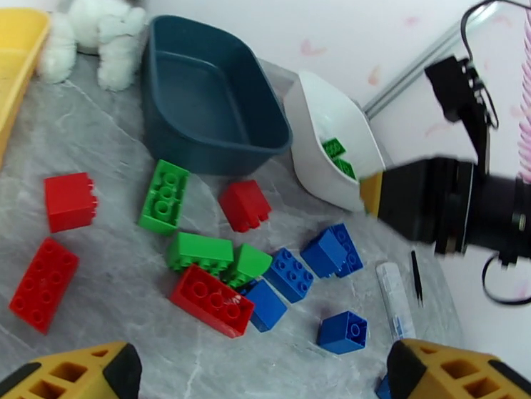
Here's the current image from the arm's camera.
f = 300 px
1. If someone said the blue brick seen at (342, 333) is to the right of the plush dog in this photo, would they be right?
yes
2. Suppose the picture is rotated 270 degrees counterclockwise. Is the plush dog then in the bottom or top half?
top
